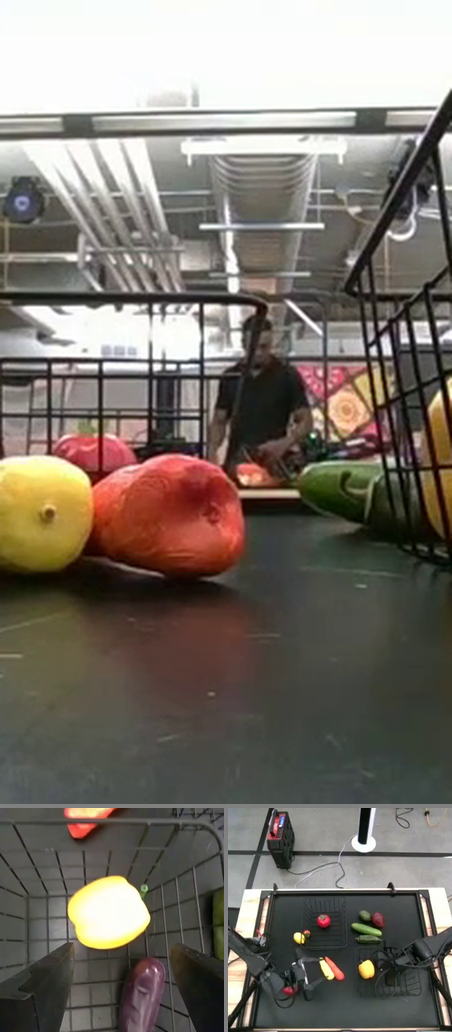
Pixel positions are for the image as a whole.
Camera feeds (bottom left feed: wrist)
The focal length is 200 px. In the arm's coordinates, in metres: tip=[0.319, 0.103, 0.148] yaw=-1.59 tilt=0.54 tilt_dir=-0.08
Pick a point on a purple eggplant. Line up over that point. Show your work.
Purple eggplant: at (140, 993)
Going straight down, the gripper lands at: (112, 953)
Offset right in the image ~ 0.028 m
Offset up in the image ~ -0.042 m
Image right, in the arm's axes = (cos(yaw), sin(yaw)) = (cos(-1.59), sin(-1.59)) = (-0.019, -1.000)
Image up, in the arm's axes = (-sin(yaw), cos(yaw)) = (1.000, -0.019)
Move = offset right * image right + offset up * image up = 0.028 * (-0.019, -1.000) + (-0.042) * (1.000, -0.019) = (-0.043, -0.027) m
New position = tip + move = (0.319, 0.103) + (-0.043, -0.027) = (0.276, 0.076) m
Distance to move = sqrt((-0.043)**2 + (-0.027)**2) = 0.051 m
Lined up before the move (within 0.02 m)? 0.051 >= 0.02, so no
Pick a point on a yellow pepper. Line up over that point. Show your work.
Yellow pepper: at (109, 911)
Going straight down, the gripper lands at: (112, 953)
Offset right in the image ~ -0.008 m
Offset up in the image ~ 0.039 m
Image right, in the arm's axes = (cos(yaw), sin(yaw)) = (cos(-1.59), sin(-1.59)) = (-0.019, -1.000)
Image up, in the arm's axes = (-sin(yaw), cos(yaw)) = (1.000, -0.019)
Move = offset right * image right + offset up * image up = -0.008 * (-0.019, -1.000) + 0.039 * (1.000, -0.019) = (0.039, 0.007) m
New position = tip + move = (0.319, 0.103) + (0.039, 0.007) = (0.358, 0.110) m
Distance to move = sqrt(0.039**2 + 0.007**2) = 0.040 m
Lined up before the move (within 0.02 m)? 0.040 >= 0.02, so no
